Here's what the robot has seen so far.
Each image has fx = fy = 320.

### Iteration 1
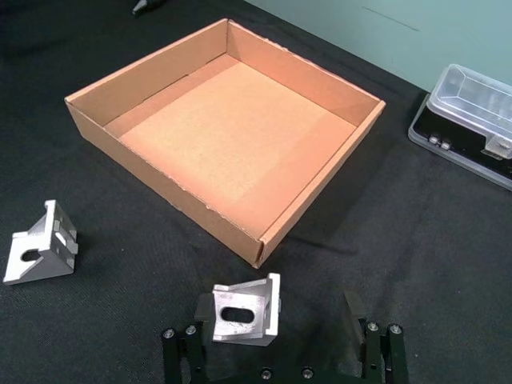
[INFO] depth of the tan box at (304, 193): 22.3 cm

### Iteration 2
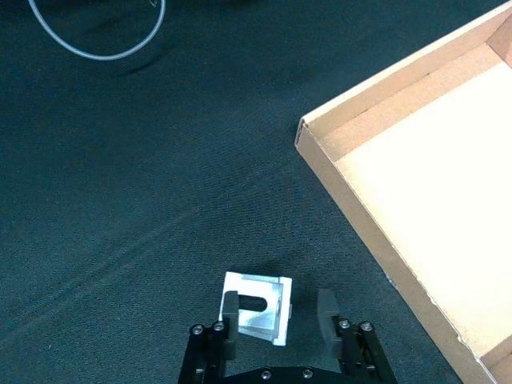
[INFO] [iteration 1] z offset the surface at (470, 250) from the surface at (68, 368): 8.5 cm
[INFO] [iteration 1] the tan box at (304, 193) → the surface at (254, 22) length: 31.5 cm

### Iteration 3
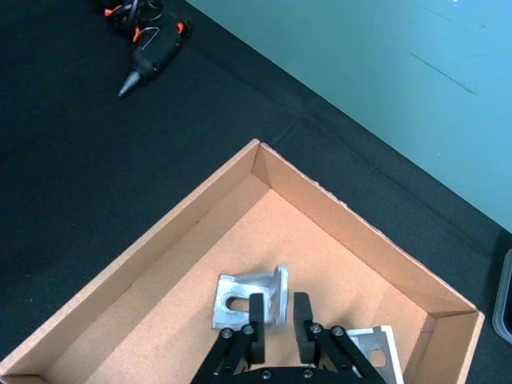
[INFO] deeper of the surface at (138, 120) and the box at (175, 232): The surface at (138, 120)
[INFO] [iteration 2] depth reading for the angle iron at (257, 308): 19.1 cm

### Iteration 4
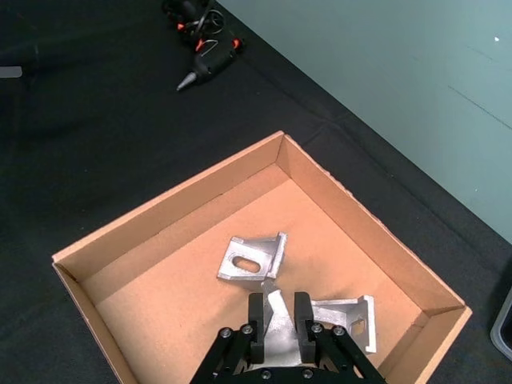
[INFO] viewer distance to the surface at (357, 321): 22.0 cm
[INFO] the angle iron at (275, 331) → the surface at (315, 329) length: 2.5 cm
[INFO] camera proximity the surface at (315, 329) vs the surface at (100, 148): The surface at (315, 329)
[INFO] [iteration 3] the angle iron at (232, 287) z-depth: 21.4 cm
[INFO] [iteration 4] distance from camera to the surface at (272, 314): 15.8 cm
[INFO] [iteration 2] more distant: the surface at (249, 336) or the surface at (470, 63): The surface at (470, 63)
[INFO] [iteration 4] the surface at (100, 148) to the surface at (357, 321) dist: 26.1 cm
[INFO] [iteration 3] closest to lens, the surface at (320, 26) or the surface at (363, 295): The surface at (363, 295)
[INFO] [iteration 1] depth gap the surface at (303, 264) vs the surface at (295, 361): 3.8 cm
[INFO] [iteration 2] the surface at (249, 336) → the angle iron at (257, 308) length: 2.4 cm
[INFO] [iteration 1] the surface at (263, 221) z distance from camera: 25.2 cm
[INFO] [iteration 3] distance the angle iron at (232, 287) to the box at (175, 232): 5.4 cm
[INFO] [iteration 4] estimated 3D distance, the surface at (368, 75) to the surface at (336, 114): 33.4 cm
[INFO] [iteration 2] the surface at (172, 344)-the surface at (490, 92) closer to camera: The surface at (172, 344)
